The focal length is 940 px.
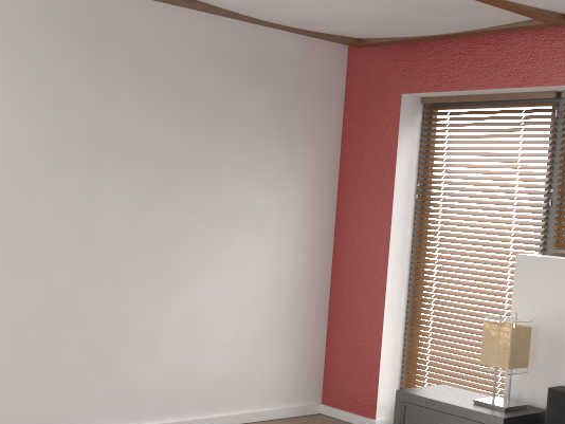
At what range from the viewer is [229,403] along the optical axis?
5.70m

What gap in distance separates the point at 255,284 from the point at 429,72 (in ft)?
5.44

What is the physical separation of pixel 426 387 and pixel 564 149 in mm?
1500

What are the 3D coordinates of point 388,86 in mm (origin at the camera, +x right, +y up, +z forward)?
(663, 781, 5908)

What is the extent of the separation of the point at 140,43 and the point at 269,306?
5.90 feet

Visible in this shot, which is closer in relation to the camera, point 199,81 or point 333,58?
point 199,81

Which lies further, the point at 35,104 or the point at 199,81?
the point at 199,81

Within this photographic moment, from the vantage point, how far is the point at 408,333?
5.89 m

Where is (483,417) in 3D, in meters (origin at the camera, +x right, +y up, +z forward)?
(0.99, -1.01, 4.57)

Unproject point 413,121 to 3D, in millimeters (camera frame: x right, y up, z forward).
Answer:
(816, 565, 5905)

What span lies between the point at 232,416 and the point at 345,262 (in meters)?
1.24

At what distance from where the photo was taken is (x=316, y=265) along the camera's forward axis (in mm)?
6119

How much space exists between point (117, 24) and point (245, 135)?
3.43 ft

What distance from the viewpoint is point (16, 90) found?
15.5 feet

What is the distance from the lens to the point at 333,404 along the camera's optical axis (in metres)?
6.13

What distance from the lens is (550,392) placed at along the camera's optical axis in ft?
15.1

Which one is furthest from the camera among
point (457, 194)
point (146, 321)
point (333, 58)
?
point (333, 58)

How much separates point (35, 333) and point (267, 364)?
1619 mm

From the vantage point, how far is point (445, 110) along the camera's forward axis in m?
5.86

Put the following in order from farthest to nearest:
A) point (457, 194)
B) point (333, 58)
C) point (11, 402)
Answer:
point (333, 58) → point (457, 194) → point (11, 402)

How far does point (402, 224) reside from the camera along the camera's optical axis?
5896 millimetres

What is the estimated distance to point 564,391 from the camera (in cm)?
453

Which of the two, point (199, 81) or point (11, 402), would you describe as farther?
point (199, 81)
